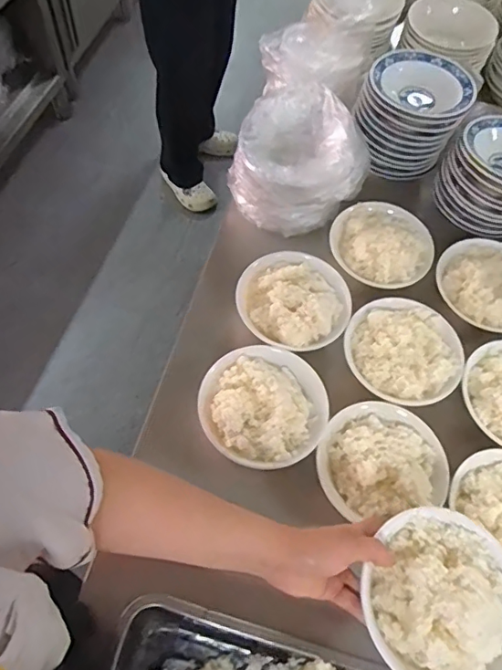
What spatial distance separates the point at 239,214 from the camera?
2.981 ft

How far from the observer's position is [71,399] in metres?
1.640

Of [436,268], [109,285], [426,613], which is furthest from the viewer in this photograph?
[109,285]

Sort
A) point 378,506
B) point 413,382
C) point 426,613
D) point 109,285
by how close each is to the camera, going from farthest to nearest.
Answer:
point 109,285, point 413,382, point 378,506, point 426,613

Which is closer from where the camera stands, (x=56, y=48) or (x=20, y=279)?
(x=20, y=279)

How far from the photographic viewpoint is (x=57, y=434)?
42.2cm

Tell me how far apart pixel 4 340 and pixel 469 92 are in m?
1.634

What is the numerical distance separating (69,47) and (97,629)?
7.921 ft

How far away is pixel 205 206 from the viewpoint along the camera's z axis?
2098mm

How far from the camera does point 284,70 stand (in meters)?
0.922

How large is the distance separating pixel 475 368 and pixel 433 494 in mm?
208

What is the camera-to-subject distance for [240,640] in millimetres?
596

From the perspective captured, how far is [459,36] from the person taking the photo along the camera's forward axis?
3.433ft

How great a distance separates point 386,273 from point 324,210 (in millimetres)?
160

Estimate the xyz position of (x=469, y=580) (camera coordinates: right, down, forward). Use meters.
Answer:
(0.219, 0.245, 0.515)

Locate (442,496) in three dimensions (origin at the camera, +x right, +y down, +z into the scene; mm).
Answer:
(245, 206, 660)

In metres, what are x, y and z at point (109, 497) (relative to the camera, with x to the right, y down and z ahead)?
(-0.125, 0.145, 0.458)

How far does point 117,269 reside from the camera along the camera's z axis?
6.199 ft

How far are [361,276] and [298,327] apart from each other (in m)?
0.181

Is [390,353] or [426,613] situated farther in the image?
[390,353]

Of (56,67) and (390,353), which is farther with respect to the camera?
(56,67)

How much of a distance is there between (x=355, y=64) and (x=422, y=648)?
900 millimetres

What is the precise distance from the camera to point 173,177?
6.696 feet
